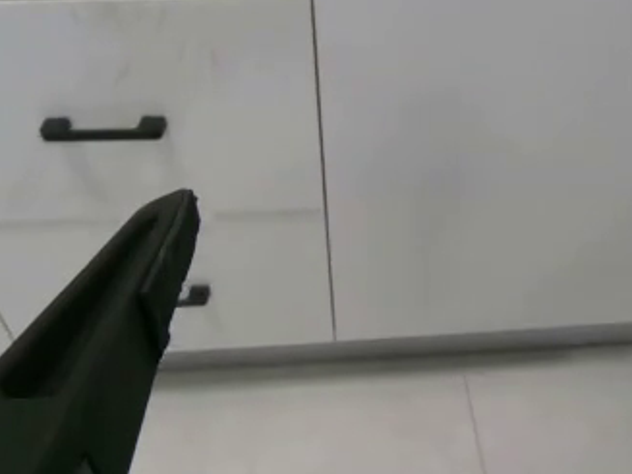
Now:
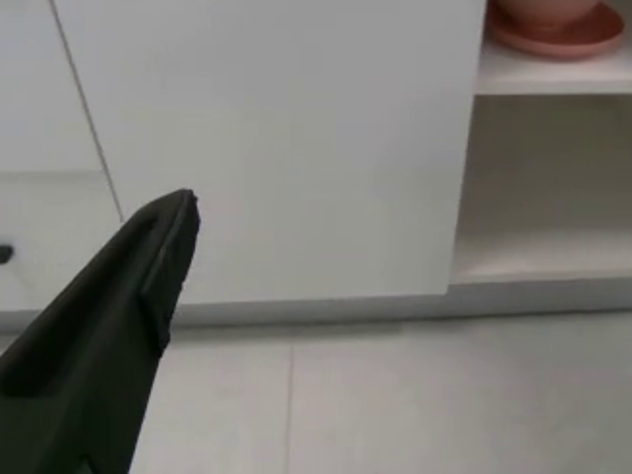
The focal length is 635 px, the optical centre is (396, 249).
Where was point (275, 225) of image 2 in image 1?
[488, 259]
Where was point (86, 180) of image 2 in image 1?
[302, 220]
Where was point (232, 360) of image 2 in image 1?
[412, 395]
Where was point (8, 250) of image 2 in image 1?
[206, 291]
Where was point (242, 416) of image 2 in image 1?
[435, 456]
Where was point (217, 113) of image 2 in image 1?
[460, 146]
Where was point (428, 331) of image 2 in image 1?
[603, 358]
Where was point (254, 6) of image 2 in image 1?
[526, 36]
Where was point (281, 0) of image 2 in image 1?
[555, 30]
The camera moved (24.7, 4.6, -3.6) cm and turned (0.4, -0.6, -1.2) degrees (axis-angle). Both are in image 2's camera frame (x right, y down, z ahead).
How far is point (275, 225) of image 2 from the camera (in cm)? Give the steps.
Same point in image 1: (488, 259)
Lens distortion: small
With the camera's turn undone = (488, 259) rotated by (-0.4, 0.6, 1.2) degrees = (495, 265)
Parallax in x = 495 - 275 = 220 px
Pixels from centre = 495 - 396 = 99 px
Depth = (focal length * move right - pixels from centre * move ahead) / parallax = (635 * 24.7 - 99 * (-3.6)) / 220 = (15684.5 - (-356.4)) / 220 = 16040.9 / 220 = 72.9 cm
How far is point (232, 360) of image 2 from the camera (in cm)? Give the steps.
Same point in image 1: (412, 395)
Lens distortion: small
With the camera's turn undone = (412, 395) rotated by (-0.4, 0.6, 1.2) degrees = (416, 400)
Parallax in x = 416 - 232 = 184 px
Pixels from centre = 416 - 396 = 20 px
Depth = (focal length * move right - pixels from centre * move ahead) / parallax = (635 * 24.7 - 20 * (-3.6)) / 184 = (15684.5 - (-72)) / 184 = 15756.5 / 184 = 85.6 cm
